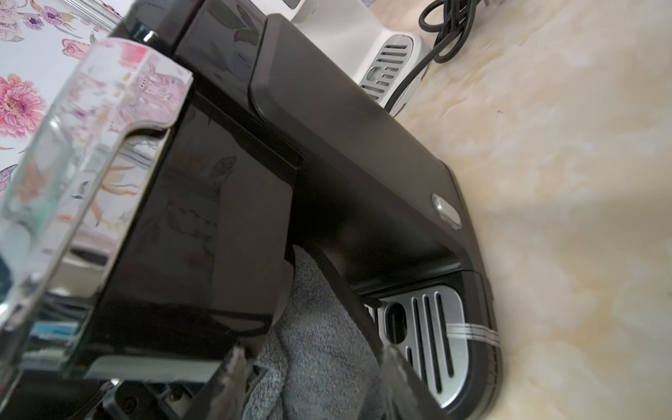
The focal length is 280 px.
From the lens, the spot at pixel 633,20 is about 20.2 cm away.
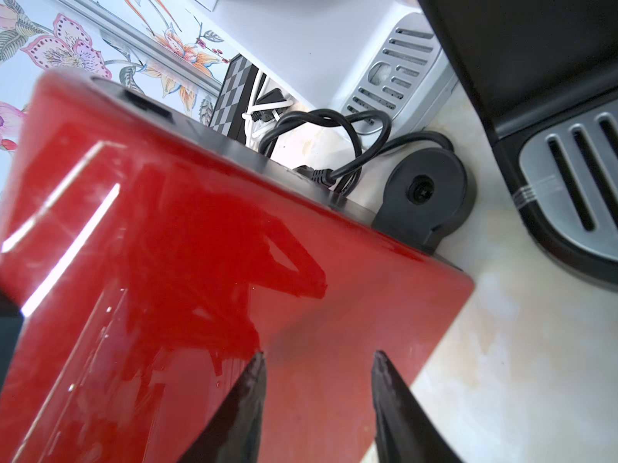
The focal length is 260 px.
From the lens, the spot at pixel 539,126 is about 12.6 cm away.
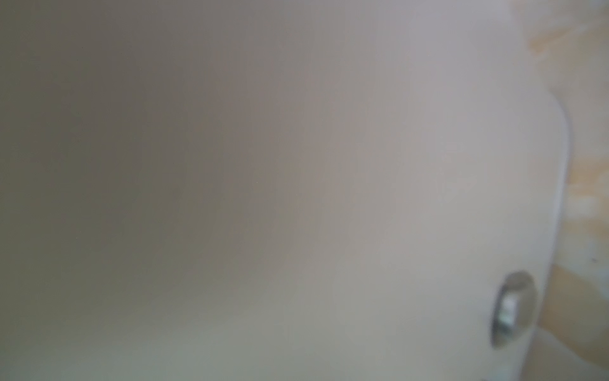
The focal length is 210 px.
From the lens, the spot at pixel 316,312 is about 6.1 cm away.
